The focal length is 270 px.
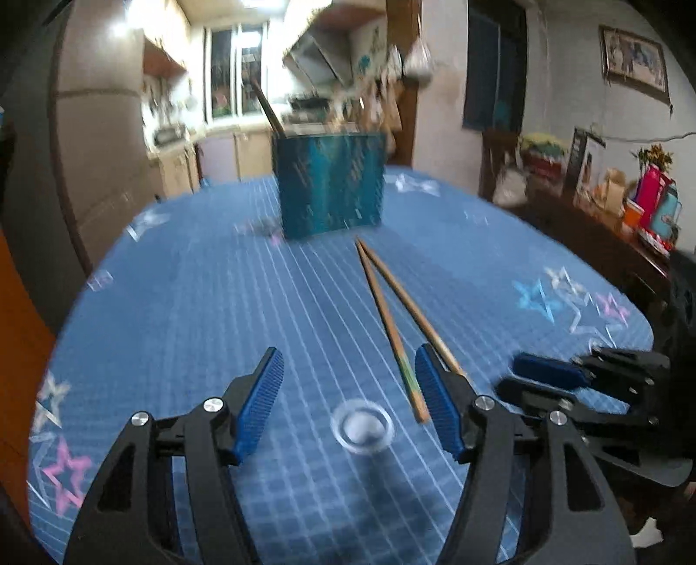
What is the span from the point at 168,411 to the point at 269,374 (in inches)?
4.65

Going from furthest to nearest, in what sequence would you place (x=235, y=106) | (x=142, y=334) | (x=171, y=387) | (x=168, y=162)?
(x=235, y=106) > (x=168, y=162) > (x=142, y=334) > (x=171, y=387)

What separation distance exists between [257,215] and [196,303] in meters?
0.22

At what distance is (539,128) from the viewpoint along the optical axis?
1493 mm

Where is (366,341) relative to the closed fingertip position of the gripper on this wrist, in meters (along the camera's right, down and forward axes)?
(0.014, 0.008, 0.077)

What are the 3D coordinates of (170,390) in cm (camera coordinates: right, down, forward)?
(-13.4, 7.8, 15.6)

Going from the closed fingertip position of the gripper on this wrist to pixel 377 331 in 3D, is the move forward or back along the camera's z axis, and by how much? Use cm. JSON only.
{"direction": "forward", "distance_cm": 8.6}

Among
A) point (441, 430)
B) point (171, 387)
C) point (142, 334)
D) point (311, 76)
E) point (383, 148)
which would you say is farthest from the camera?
point (311, 76)

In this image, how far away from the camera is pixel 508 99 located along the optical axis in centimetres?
139.1

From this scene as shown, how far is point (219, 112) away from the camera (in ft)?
8.05

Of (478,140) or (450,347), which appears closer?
(450,347)

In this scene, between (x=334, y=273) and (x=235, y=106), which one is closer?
(x=334, y=273)

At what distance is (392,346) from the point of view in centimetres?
20.3

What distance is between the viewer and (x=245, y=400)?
0.08 meters

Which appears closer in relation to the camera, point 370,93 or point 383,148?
point 383,148

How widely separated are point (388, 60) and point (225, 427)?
1.65 meters

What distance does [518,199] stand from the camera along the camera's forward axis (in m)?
1.47

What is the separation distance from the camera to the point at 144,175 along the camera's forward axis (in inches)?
29.05

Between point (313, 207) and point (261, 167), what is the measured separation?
2.73 m

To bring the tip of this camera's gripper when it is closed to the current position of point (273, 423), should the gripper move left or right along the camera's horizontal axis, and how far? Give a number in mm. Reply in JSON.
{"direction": "left", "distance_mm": 48}

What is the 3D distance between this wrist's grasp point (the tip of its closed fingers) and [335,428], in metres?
0.06

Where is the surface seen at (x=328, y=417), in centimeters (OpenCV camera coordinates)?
(-1.3, 8.2, 15.4)

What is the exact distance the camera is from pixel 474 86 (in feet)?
3.98

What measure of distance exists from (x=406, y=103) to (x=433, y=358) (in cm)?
150.5

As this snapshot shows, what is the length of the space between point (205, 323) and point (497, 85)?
2.19 meters

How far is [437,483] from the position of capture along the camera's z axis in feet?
0.38

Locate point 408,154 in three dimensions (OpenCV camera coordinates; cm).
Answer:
(32.6, -73.6, 133.3)
